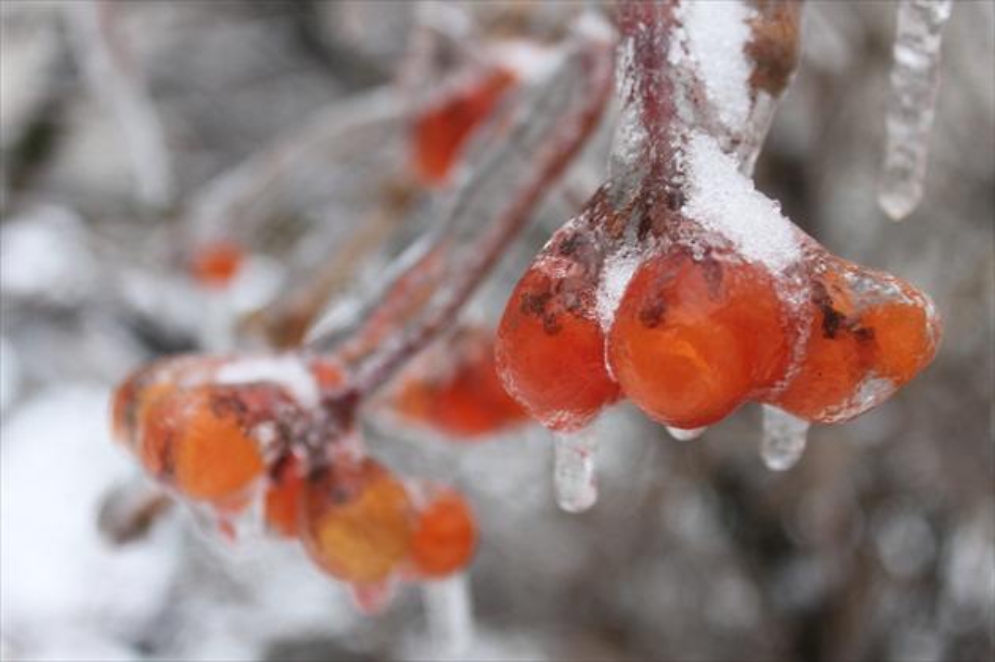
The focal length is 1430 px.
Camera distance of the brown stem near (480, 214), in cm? 10.0
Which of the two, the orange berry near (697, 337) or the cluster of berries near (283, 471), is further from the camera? cluster of berries
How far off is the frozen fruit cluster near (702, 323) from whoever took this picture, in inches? 2.7
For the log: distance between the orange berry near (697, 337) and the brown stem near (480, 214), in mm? 34
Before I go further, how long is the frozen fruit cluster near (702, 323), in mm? 22
